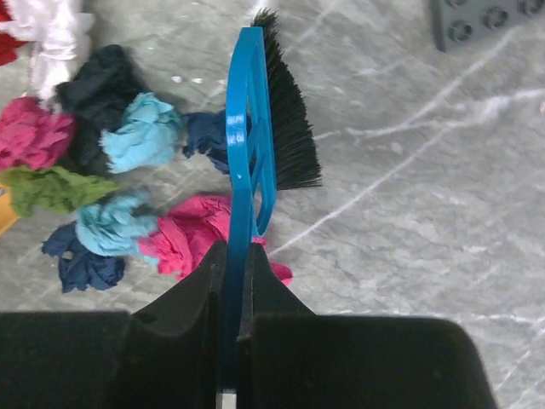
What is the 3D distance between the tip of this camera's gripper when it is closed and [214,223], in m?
0.081

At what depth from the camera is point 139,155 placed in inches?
6.88

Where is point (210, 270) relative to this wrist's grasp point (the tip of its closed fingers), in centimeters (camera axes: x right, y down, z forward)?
(-0.4, 0.1, -4.1)

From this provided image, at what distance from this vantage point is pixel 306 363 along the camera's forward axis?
0.031 meters

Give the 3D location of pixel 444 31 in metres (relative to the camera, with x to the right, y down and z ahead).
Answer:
(0.083, -0.084, 0.182)

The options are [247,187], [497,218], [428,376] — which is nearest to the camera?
[428,376]

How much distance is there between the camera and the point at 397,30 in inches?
7.49

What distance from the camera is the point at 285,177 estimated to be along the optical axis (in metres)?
0.214

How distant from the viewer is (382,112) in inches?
8.32

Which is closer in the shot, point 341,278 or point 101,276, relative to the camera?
point 101,276

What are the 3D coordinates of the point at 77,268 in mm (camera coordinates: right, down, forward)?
(-125, 41, 230)

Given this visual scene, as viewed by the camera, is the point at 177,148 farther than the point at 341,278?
No

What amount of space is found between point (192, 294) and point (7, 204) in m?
0.186

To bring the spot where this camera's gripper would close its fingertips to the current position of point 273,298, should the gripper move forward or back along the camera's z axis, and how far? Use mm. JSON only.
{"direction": "back", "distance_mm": 62}

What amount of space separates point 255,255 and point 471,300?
0.797 feet

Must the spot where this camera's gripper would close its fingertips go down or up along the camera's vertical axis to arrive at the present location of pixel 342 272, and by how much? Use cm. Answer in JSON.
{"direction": "down", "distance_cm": 3.1}

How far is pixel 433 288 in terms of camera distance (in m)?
0.284

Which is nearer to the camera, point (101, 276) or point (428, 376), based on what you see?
point (428, 376)

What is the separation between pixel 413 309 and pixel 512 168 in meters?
0.126

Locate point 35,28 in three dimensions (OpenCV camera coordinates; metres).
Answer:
(-0.103, -0.076, 0.153)

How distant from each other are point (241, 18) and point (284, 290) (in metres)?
0.144

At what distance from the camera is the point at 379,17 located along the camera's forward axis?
18.6 centimetres

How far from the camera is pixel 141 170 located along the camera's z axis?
217 mm

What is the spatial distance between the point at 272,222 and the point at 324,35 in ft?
0.377

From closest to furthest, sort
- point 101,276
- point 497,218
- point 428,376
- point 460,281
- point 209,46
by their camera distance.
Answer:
point 428,376
point 209,46
point 101,276
point 497,218
point 460,281

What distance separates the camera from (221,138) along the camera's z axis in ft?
0.650

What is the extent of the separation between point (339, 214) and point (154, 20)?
15.5 cm
